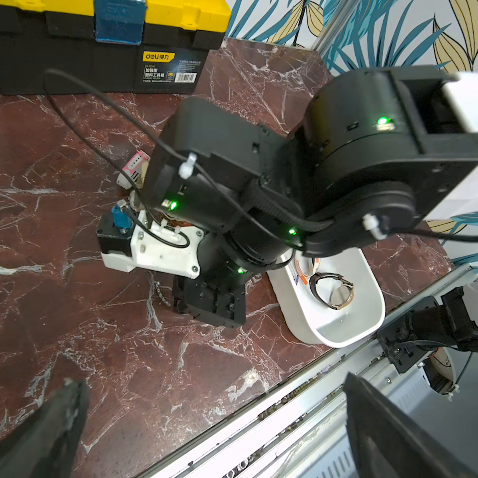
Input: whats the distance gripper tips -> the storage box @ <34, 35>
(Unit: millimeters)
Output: 444
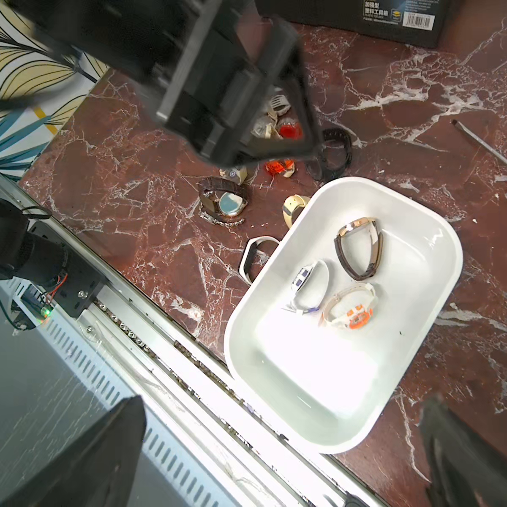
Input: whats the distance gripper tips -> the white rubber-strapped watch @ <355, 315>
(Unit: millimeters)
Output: 230
